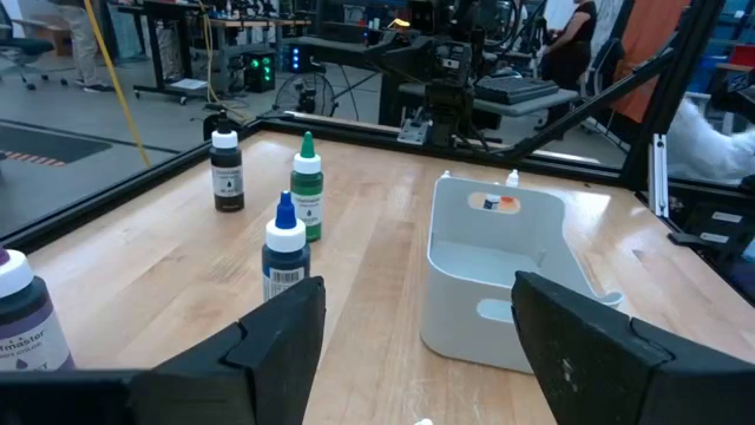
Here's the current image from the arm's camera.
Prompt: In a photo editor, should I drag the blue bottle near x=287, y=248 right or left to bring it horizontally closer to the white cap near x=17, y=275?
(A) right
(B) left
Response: (B) left

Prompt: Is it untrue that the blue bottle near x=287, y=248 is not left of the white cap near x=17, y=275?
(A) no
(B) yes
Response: (A) no

